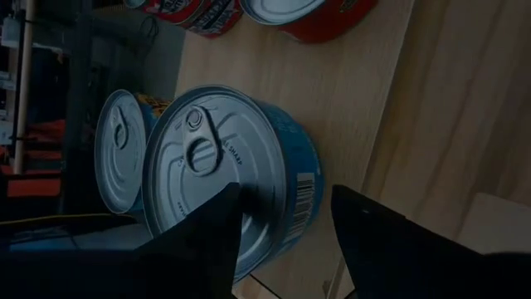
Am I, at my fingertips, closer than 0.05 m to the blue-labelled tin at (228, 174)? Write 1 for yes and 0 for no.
1
